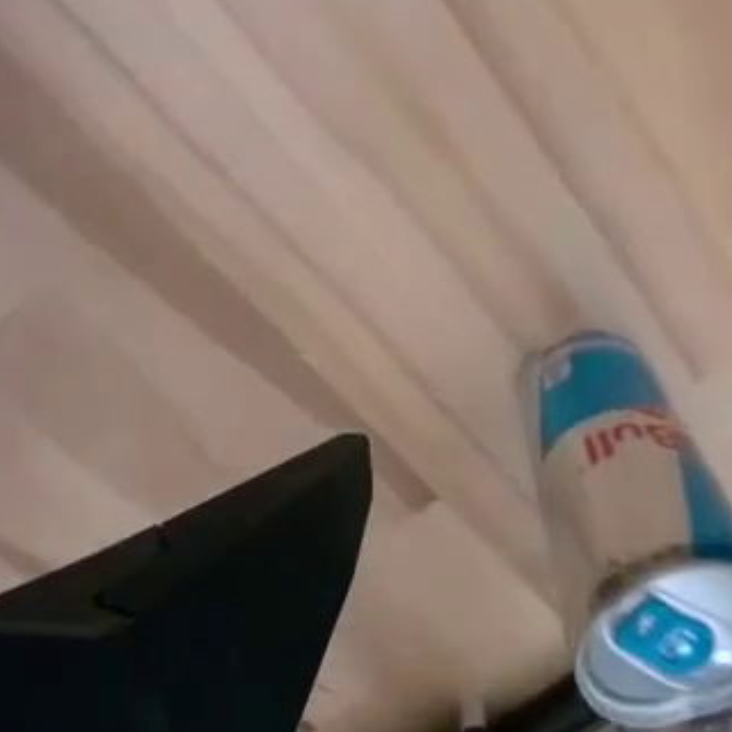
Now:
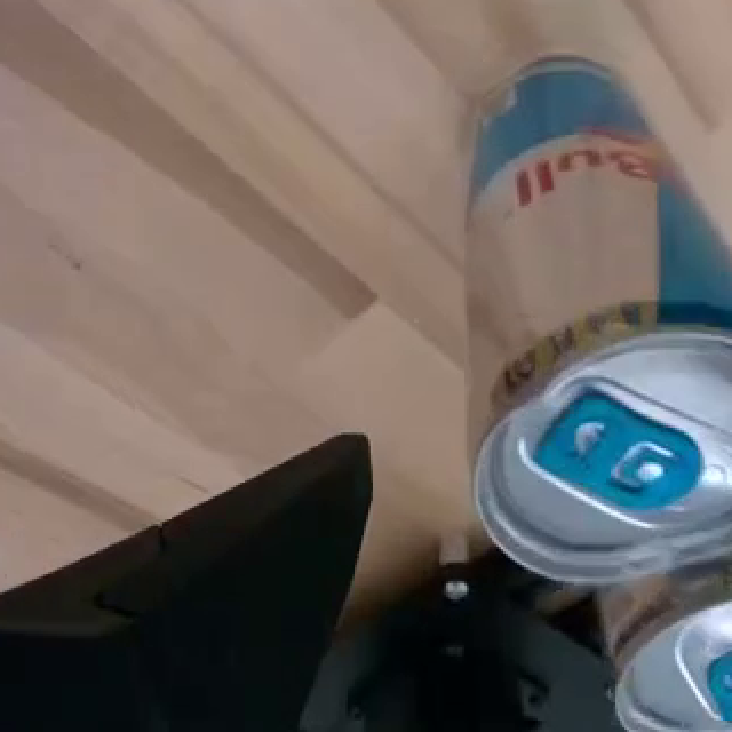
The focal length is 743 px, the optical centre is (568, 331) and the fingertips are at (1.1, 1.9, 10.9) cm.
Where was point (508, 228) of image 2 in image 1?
[583, 482]
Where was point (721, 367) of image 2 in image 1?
[729, 584]
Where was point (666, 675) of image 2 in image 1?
out of view
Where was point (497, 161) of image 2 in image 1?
[564, 422]
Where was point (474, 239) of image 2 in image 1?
[550, 478]
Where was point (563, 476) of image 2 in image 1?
[629, 652]
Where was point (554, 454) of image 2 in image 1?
[625, 636]
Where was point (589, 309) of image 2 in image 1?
[649, 546]
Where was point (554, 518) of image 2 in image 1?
[620, 680]
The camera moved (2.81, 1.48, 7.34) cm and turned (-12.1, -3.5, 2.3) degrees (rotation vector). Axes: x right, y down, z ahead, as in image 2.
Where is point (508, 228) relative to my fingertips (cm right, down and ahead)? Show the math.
Same point in image 1: (583, 482)
Lens distortion: small
Without the rotation = (583, 482) rotated by (12.1, 3.5, -2.3) degrees = (631, 322)
Disparity in x = 631 − 508 = 123 px
Pixels from centre = 631 − 568 = 63 px
Depth = (focal length × move right − pixels from centre × move ahead) ÷ disparity = (743 × 2.81 − 63 × 7.34) ÷ 123 = (2087.83 − 462.42) ÷ 123 = 1625.41 ÷ 123 = 13.2 cm
Right of the camera = (x − centre x) × depth ÷ focal length = (508 − 568) × 13.2 ÷ 743 = -1.1 cm
Down from the camera = (y − centre y) × depth ÷ focal length = (228 − 331) × 13.2 ÷ 743 = -1.8 cm
Offset = (right, down, depth) − fingertips = (-1.1, -1.8, 13.2) − (1.1, 1.9, 10.9) = (-2.2, -3.7, 2.3) cm
Is that point where the fingertips would close? no
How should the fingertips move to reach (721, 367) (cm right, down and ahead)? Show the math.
Same point in image 1: (729, 584)
Lens distortion: small
Without the rotation = (729, 584) rotated by (12.1, 3.5, -2.3) degrees = (775, 414)
Disparity in x = 775 − 721 = 54 px
Pixels from centre = 775 − 568 = 207 px
Depth = (focal length × move right − pixels from centre × move ahead) ÷ disparity = (743 × 2.81 − 207 × 7.34) ÷ 54 = (2087.83 − 1519.38) ÷ 54 = 568.45 ÷ 54 = 10.5 cm
Right of the camera = (x − centre x) × depth ÷ focal length = (721 − 568) × 10.5 ÷ 743 = 2.2 cm
Down from the camera = (y − centre y) × depth ÷ focal length = (367 − 331) × 10.5 ÷ 743 = 0.5 cm
Offset = (right, down, depth) − fingertips = (2.2, 0.5, 10.5) − (1.1, 1.9, 10.9) = (1.1, -1.4, -0.4) cm
Is that point where the fingertips would close? maybe
